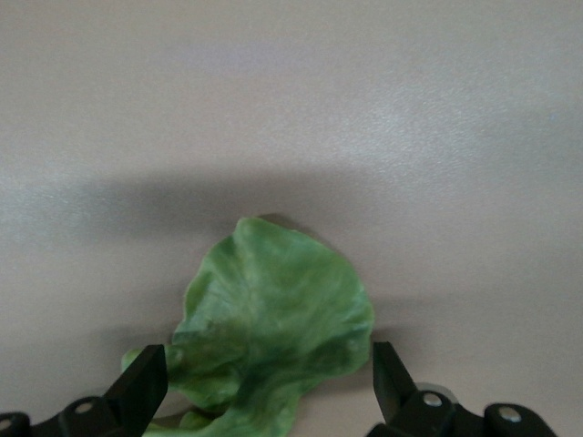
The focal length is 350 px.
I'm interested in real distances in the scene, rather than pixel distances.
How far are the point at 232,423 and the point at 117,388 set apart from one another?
5.2cm

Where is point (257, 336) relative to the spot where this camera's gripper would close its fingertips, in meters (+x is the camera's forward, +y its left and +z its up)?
(-0.012, 0.005, 0.010)

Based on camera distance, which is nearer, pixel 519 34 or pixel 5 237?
pixel 519 34

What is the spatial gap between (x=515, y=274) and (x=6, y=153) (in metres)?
0.24

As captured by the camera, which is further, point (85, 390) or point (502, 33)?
point (85, 390)

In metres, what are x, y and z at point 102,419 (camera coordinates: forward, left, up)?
(0.098, 0.054, -0.056)

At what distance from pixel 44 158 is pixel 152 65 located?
0.221 feet

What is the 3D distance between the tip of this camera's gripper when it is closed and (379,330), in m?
0.05

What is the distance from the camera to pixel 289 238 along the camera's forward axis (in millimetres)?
156

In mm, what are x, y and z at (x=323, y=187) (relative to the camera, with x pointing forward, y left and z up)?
(159, -14, 15)

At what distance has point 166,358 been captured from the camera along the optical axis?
151 mm

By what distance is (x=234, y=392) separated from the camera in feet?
0.51

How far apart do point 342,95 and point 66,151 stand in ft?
0.42

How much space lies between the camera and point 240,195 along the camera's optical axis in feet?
0.53

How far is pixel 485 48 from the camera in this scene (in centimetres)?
14.8

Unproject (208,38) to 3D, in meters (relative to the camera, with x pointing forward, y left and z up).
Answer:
(0.152, 0.037, 0.079)

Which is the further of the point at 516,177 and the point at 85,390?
the point at 85,390

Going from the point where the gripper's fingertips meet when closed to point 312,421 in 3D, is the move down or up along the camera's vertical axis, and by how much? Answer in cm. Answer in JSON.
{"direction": "down", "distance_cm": 4.0}

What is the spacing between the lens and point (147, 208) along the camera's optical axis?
16.3 centimetres

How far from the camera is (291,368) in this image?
6.11 inches

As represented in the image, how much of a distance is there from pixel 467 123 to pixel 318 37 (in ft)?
0.24

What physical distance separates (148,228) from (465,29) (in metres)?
0.16

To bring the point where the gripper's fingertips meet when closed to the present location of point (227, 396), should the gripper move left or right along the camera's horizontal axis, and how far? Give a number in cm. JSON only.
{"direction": "left", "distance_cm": 1.8}

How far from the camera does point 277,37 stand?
0.15m

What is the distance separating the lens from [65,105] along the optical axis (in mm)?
159
